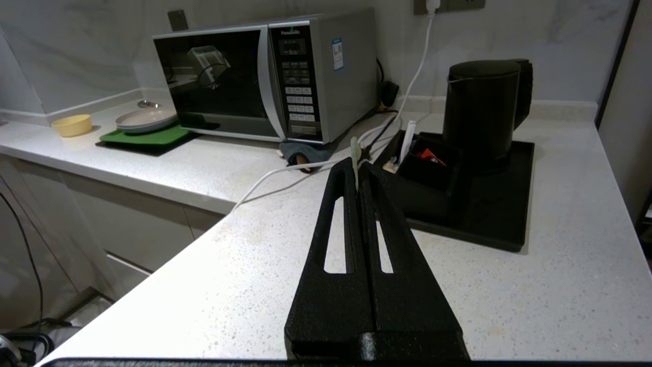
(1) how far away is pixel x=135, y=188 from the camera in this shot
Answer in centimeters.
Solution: 80.3 centimeters
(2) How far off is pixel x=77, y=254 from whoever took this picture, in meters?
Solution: 1.391 meters
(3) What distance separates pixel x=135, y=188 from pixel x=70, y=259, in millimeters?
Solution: 1014 millimeters
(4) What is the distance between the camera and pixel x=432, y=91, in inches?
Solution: 36.4 inches
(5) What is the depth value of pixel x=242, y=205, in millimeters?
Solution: 618 millimeters
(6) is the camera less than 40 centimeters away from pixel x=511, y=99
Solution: no
